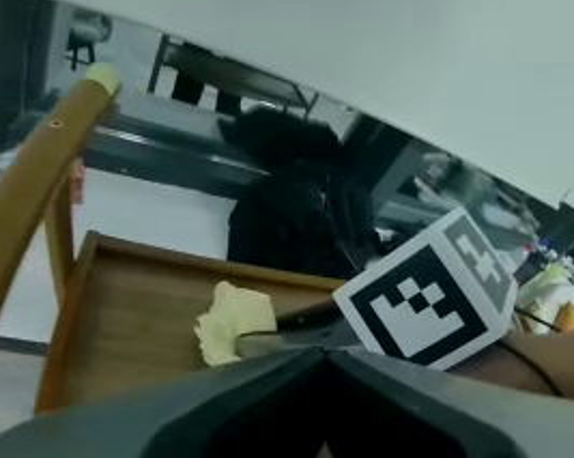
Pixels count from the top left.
What's the depth of the spot at 297,272 in this frame?
Approx. 684 millimeters
Along the viewing direction, how far away is the spot at 446,297?
Approx. 141 millimeters
Give me the depth of the spot at 291,37.
Approx. 461 millimeters
need distance the spot at 446,297 to the spot at 297,272
Approx. 548 millimeters
The spot at 37,76 and the spot at 145,11: which is further from the camera?
The spot at 37,76
Tell which is farther away: the spot at 136,319 or the spot at 491,254.
The spot at 136,319
What's the length of the vector from the spot at 491,254 to the spot at 136,319?
Approx. 249 millimeters
